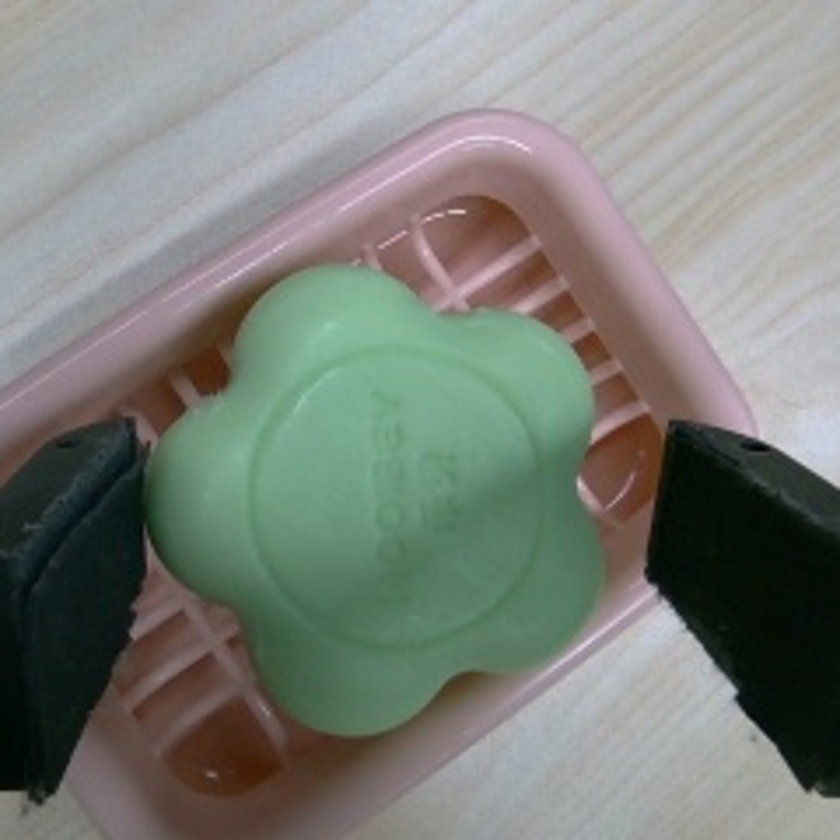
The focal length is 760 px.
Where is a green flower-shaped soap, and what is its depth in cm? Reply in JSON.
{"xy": [365, 512], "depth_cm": 9.9}
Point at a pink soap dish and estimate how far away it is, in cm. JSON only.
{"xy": [477, 211], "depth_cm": 14.4}
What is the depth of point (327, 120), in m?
0.157
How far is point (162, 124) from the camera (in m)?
0.154
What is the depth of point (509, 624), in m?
0.101
